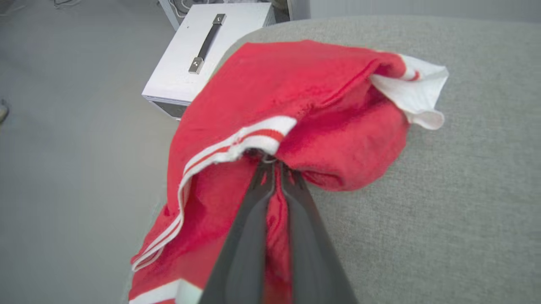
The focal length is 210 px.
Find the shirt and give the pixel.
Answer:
(304, 93)

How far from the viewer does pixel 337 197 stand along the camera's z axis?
0.141m

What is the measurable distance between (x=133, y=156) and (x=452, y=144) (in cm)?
84.4

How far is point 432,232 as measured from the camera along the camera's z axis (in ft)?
0.389

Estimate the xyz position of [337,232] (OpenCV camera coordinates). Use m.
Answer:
(0.044, 0.057, 0.132)

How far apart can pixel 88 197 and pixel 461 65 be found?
1.000 meters

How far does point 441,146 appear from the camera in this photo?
5.31 inches

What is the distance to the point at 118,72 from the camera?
90.5cm

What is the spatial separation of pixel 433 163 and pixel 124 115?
0.962 m

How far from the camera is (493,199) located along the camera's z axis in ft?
0.381

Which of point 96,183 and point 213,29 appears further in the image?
point 96,183

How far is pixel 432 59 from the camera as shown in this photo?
162mm

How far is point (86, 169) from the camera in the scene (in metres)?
0.757

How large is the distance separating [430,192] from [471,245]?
0.035 meters

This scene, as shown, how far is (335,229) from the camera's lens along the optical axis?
13.3 cm

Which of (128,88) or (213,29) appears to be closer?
(213,29)

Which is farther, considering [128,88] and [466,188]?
[128,88]

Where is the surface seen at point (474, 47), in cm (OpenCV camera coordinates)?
(17.0, -8.1, 16.0)
